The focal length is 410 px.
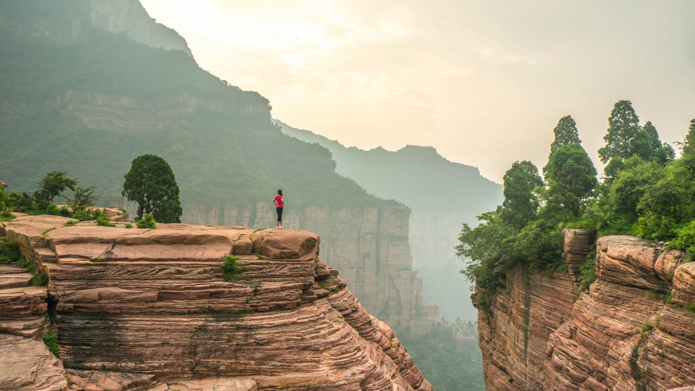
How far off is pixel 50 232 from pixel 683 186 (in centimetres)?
2670

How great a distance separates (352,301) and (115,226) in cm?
1104

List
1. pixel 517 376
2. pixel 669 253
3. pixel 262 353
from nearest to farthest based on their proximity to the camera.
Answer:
pixel 262 353, pixel 669 253, pixel 517 376

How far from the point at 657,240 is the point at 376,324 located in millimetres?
12698

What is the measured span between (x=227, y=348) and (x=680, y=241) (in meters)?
16.8

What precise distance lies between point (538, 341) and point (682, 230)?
12.6m

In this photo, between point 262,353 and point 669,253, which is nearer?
point 262,353

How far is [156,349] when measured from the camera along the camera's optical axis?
12734 mm

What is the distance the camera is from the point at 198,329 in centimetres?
1322

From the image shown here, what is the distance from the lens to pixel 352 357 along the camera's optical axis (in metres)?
14.0

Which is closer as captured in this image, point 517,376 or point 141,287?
point 141,287

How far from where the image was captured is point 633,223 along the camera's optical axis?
2108 cm

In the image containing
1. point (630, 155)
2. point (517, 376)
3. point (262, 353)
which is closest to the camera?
point (262, 353)

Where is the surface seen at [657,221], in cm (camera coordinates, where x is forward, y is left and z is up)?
(1806, -1349, -115)

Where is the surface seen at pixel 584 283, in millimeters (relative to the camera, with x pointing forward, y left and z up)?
(21672, -12372, -4621)

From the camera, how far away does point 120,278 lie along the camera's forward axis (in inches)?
535

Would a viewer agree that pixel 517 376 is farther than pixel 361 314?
Yes

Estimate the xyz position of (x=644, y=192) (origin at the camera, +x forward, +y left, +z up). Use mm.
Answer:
(20984, -15020, 146)

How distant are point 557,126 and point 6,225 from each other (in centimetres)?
4116

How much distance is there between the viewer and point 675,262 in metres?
15.2

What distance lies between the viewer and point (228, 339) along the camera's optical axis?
43.6 ft

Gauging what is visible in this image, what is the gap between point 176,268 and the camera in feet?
46.3

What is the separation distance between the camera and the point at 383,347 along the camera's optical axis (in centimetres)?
1820
